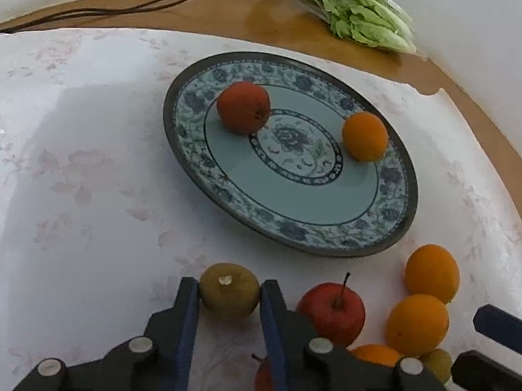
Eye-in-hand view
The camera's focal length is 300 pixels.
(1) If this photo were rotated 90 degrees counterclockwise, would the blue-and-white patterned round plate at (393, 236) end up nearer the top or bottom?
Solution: top
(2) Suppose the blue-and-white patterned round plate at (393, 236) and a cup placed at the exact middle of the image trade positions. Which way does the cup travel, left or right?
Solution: right
